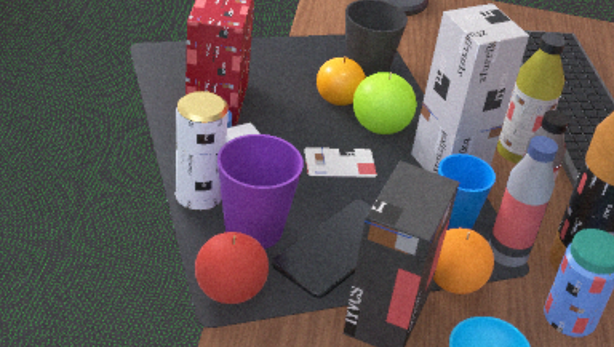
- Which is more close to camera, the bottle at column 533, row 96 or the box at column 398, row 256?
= box
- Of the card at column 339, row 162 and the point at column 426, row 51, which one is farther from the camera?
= point at column 426, row 51
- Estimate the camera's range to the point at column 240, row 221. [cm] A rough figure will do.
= 99
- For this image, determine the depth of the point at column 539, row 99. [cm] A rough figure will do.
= 112
